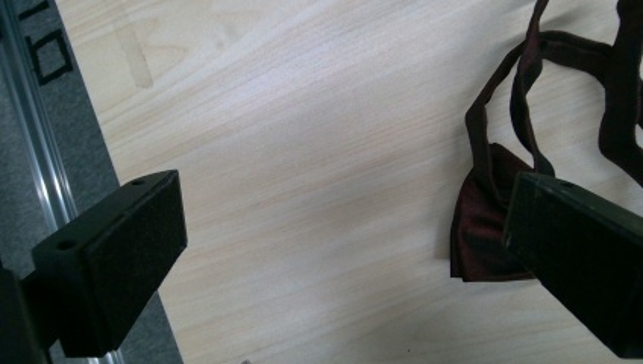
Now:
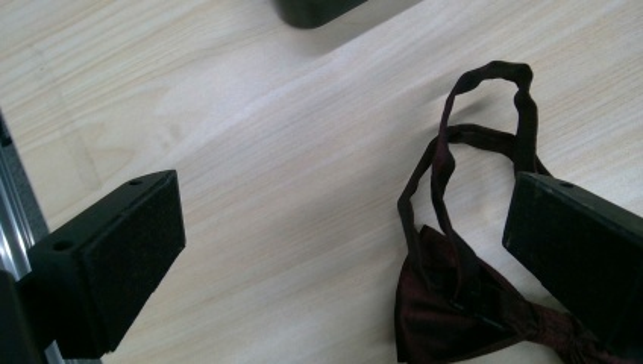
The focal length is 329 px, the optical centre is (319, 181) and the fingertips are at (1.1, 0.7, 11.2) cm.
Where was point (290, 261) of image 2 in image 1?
[342, 172]
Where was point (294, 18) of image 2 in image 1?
out of view
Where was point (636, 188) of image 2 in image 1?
out of view
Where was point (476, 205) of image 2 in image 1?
[550, 128]
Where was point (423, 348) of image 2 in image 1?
[481, 263]
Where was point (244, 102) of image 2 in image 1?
[306, 2]
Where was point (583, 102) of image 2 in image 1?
out of view
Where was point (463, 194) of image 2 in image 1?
[537, 115]
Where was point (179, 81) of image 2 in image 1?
out of view
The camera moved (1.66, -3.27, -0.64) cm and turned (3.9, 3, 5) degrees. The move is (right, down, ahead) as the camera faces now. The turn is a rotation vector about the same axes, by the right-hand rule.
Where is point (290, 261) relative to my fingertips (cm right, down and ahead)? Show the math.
Same point in image 1: (342, 172)
Lens distortion: small
With the camera's turn undone = (342, 172) rotated by (-3.9, -3, -5) degrees = (325, 193)
Disparity in y = 193 - 261 = -68 px
Pixels from centre = 193 - 181 = 12 px
Depth = (focal length * move down - pixels from centre * move ahead) / disparity = (329 * (-3.27) - 12 * (-0.64)) / (-68) = (-1075.83 - (-7.68)) / (-68) = -1068.15 / (-68) = 15.7 cm
Right of the camera = (x - centre x) * depth / focal length = (290 - 319) * 15.7 / 329 = -1.4 cm
Down from the camera = (y - centre y) * depth / focal length = (261 - 181) * 15.7 / 329 = 3.8 cm
Offset = (right, down, depth) - fingertips = (-1.4, 3.8, 15.7) - (1.1, 0.7, 11.2) = (-2.5, 3.1, 4.5) cm
Would closing now pinch that exact spot? no
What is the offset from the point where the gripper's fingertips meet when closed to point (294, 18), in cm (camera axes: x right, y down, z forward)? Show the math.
Same point in image 1: out of view, so can't triangulate
Depth by eye: about 15.7 cm
Right of the camera = (x - centre x) * depth / focal length = (294 - 319) * 15.7 / 329 = -1.2 cm
Down from the camera = (y - centre y) * depth / focal length = (18 - 181) * 15.7 / 329 = -7.8 cm
Offset = (right, down, depth) - fingertips = (-1.2, -7.8, 15.7) - (1.1, 0.7, 11.2) = (-2.3, -8.5, 4.5) cm
Would closing now pinch that exact spot? no
